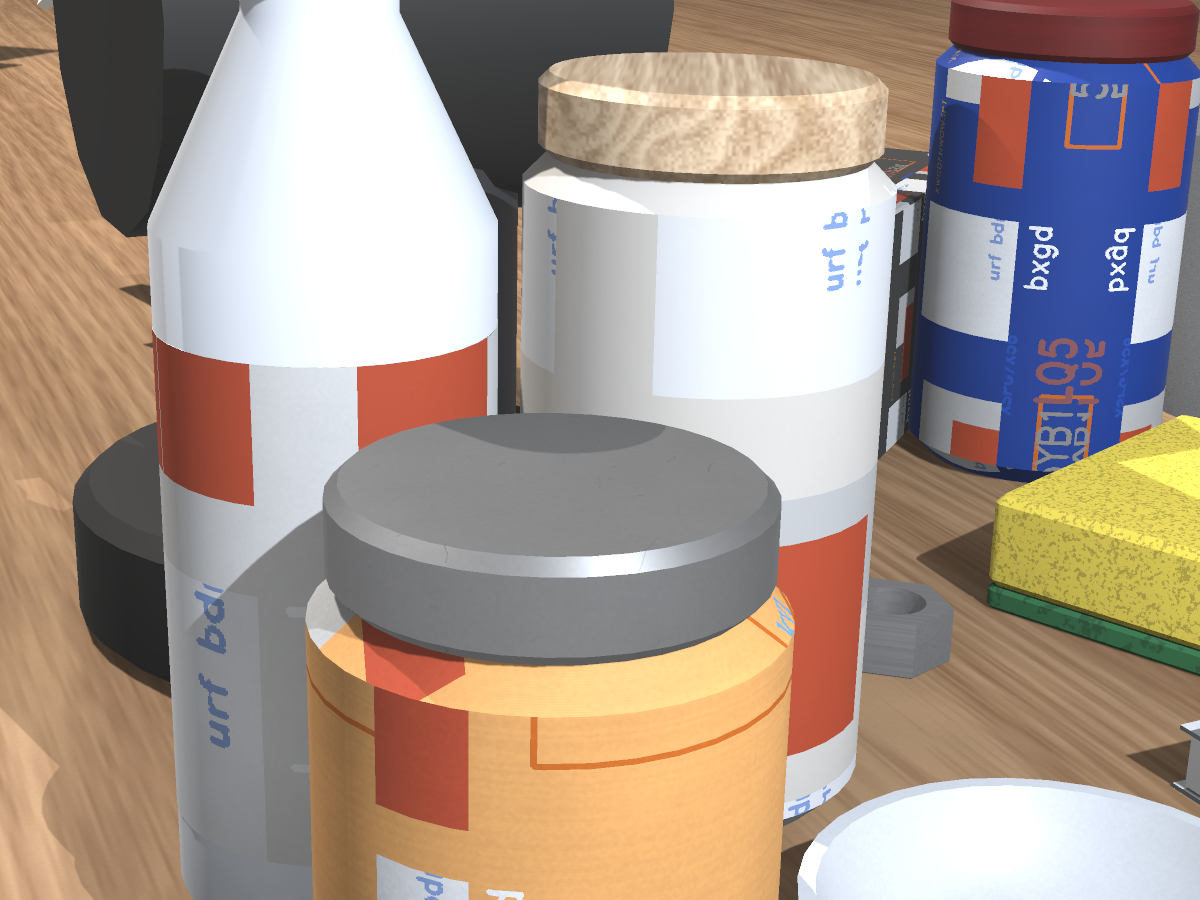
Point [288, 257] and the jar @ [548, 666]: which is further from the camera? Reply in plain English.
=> Comparing the jar @ [548, 666] and point [288, 257], the more distant object is point [288, 257].
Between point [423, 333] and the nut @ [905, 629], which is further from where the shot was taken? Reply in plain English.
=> Out of the nut @ [905, 629] and point [423, 333], the one further from the camera is the nut @ [905, 629].
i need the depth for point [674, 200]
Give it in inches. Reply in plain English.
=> Point [674, 200] has a depth from the camera of 13.0in.
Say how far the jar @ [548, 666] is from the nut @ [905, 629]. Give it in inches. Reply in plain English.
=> The jar @ [548, 666] and the nut @ [905, 629] sit about 8.2in from each other.
